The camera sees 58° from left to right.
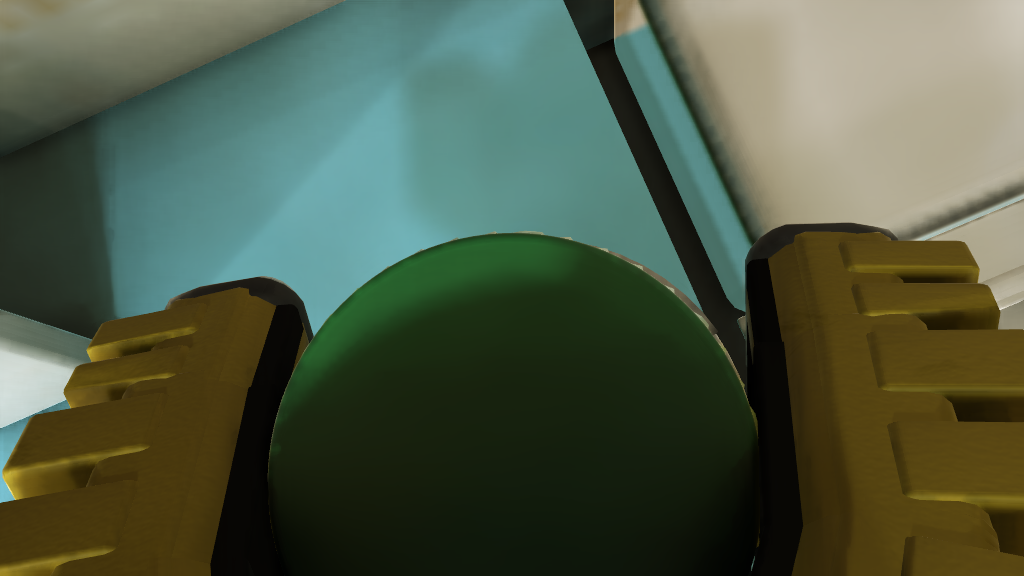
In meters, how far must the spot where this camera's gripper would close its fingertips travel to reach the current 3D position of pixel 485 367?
0.030

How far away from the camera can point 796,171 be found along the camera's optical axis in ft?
0.927

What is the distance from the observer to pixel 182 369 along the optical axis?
10.3cm

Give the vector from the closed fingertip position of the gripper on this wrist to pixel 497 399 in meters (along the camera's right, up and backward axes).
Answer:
(-0.004, 0.003, 0.029)

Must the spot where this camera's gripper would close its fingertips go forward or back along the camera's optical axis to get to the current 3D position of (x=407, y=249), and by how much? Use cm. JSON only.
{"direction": "forward", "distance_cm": 15.7}

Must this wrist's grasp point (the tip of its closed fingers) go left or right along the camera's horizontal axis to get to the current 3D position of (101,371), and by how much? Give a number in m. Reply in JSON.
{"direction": "left", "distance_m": 0.049}

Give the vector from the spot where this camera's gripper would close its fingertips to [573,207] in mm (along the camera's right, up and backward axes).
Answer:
(16, 37, -153)

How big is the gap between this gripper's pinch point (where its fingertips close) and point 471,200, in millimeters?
162

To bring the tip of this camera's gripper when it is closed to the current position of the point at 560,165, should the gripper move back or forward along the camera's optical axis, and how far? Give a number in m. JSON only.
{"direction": "forward", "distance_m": 0.155}

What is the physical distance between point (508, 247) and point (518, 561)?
0.029 m

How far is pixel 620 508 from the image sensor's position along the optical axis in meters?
0.086

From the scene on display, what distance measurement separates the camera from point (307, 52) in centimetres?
28.5

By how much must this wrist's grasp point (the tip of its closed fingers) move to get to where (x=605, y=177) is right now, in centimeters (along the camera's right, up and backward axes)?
(2.5, 4.6, -15.3)

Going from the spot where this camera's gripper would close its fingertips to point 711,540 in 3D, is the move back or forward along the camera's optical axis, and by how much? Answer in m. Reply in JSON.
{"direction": "back", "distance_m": 0.033}

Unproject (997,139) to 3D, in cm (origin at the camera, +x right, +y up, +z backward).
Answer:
(14.4, 4.4, -27.7)

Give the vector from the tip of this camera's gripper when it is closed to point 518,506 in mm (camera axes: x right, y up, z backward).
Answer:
(-2, -6, 30)

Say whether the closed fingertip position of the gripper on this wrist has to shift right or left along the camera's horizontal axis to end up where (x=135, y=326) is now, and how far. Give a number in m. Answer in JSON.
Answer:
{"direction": "left", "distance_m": 0.048}

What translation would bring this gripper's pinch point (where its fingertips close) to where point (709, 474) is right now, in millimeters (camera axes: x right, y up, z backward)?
(16, -3, 32)

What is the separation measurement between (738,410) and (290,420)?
4.3 centimetres
